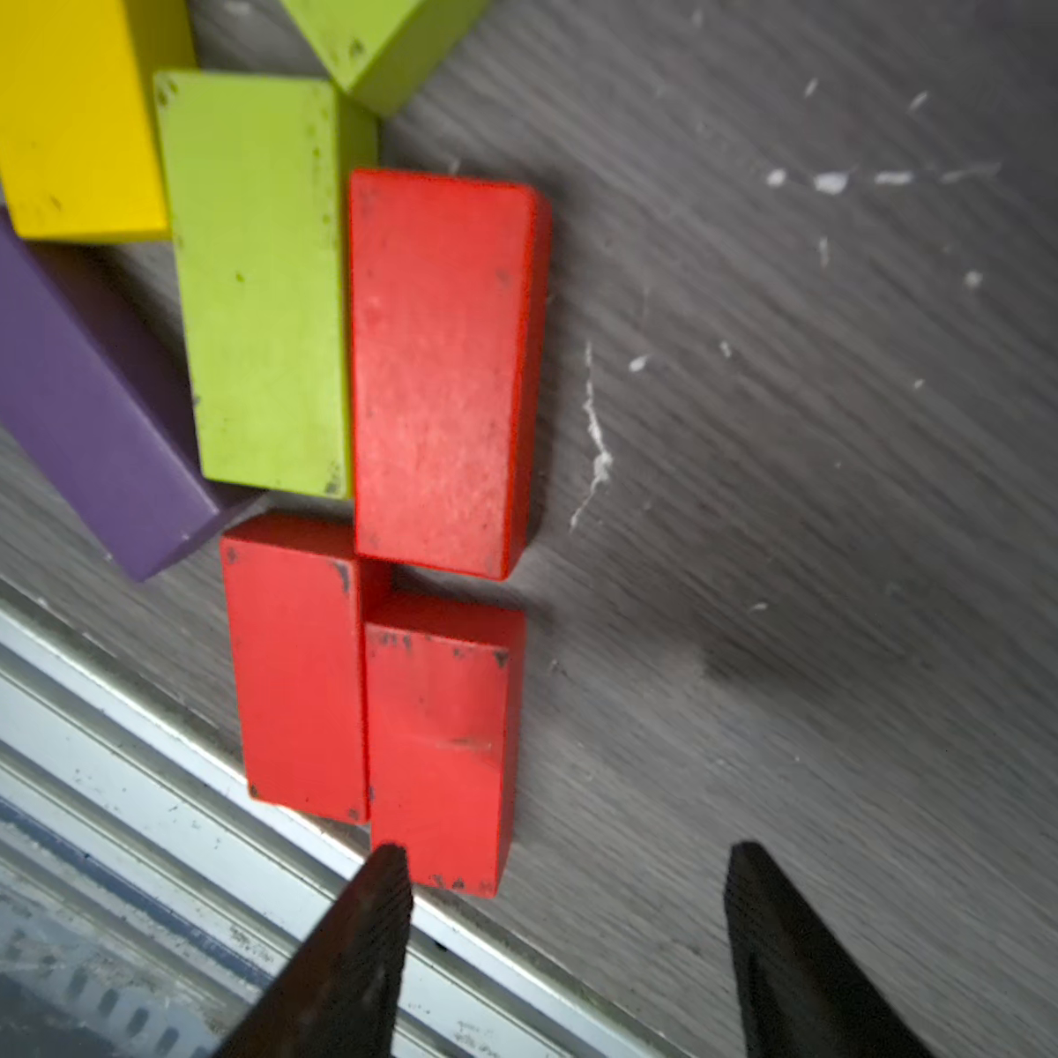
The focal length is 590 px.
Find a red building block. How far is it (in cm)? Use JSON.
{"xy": [446, 651], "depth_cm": 11.1}
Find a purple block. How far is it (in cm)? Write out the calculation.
Pixel: (40, 336)
Edges: (16, 440), (148, 331)
Apparent size = sqrt((148 - 16)^2 + (440 - 331)^2) = 171 px
Real size: about 3.1 cm
Distance = focal length * real size / apparent size = 590 * 3.1 / 171 = 10.7 cm
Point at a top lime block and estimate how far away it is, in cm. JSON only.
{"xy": [382, 41], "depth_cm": 8.0}
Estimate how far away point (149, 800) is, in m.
0.16
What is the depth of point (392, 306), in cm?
9.1
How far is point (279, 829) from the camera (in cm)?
15.6
